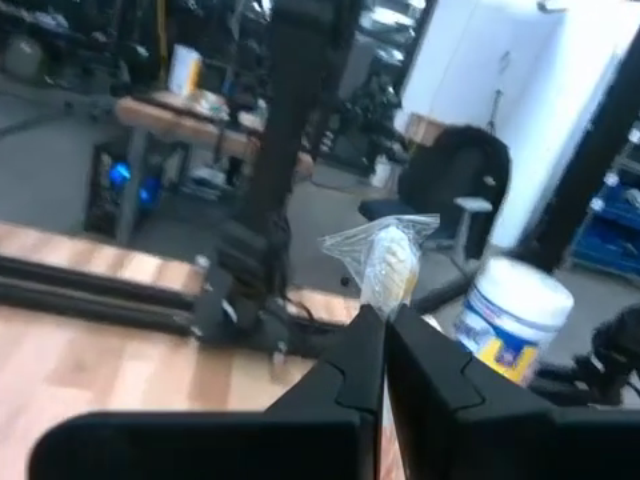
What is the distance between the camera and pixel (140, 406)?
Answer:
436 millimetres
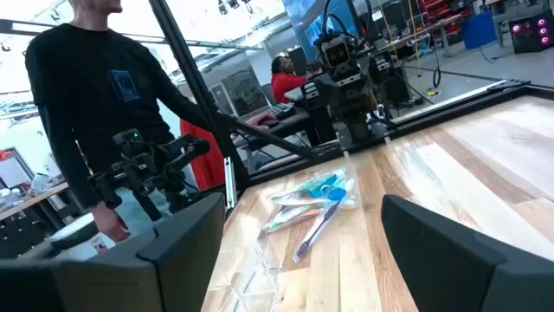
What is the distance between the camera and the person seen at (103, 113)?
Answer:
882 millimetres
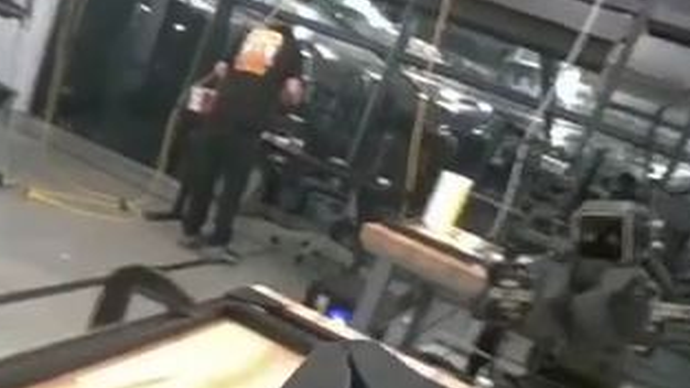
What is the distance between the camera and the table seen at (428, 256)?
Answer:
2027 millimetres
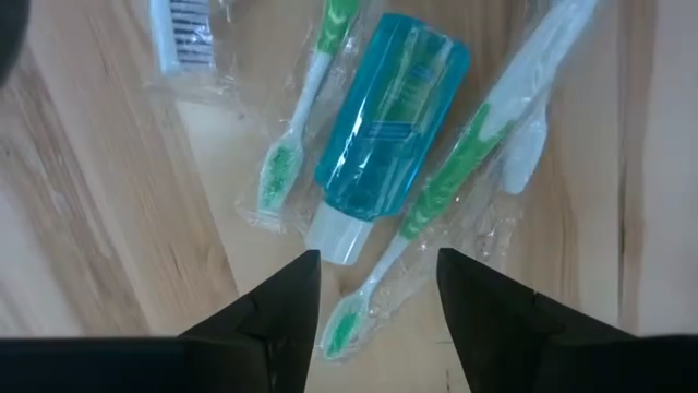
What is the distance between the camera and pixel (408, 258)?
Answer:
161 millimetres
